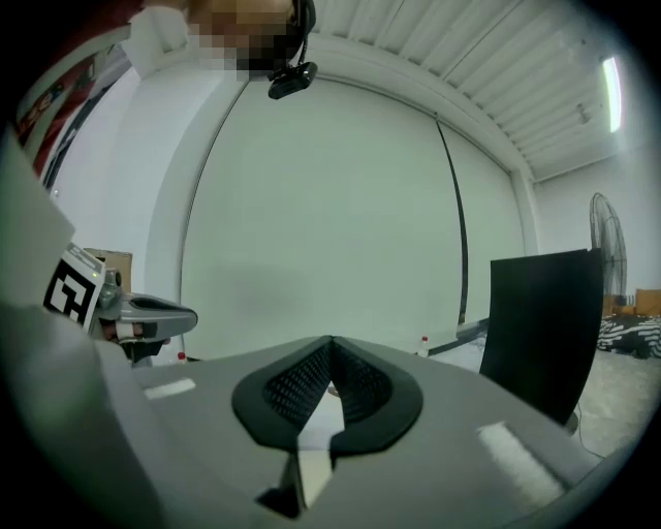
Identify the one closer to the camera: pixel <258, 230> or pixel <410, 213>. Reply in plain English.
I'd say pixel <258, 230>.
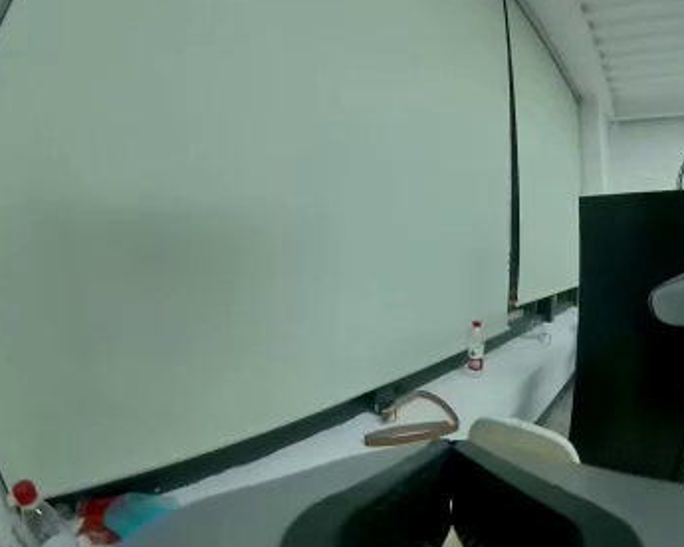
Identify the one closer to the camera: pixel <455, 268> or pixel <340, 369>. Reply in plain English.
I'd say pixel <340, 369>.
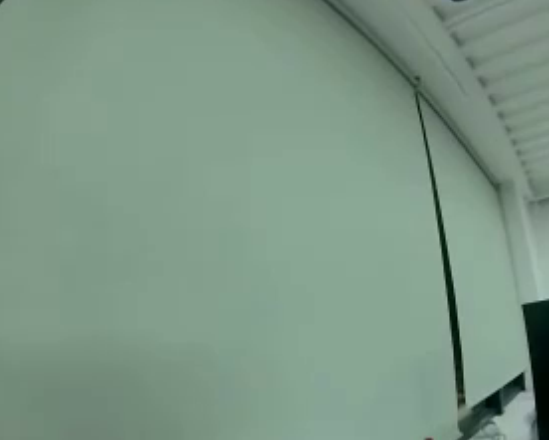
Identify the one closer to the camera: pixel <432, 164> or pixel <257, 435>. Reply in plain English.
I'd say pixel <257, 435>.
